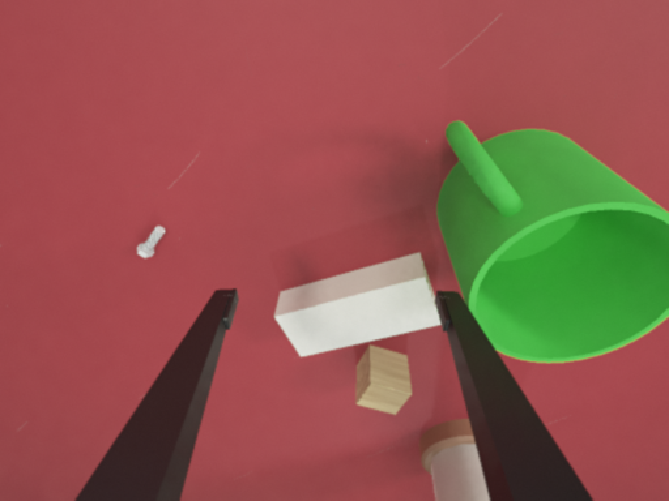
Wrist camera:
In three-dimensional space, how far apart are the bolt seen at x=150, y=243 and the mug seen at x=561, y=264, in cm?
~26.7 cm
How far off is the bolt seen at x=150, y=243 from whoever took this picture, in cm?
~26.3 cm
How far does the block seen at x=358, y=305 lie from the point of view of this shot, in cm?
~26.0 cm
Say how far the spot at x=578, y=47 is from the spot at x=312, y=410. In cm, please.
~35.1 cm
Which is closer to where the photo was taken from, the spot at x=489, y=85 or the mug seen at x=561, y=264?
the spot at x=489, y=85
How far away from the viewer does the spot at x=625, y=24 sit, in cm?
~18.4 cm
distance camera the spot at x=246, y=45
In cm, please.
~19.7 cm
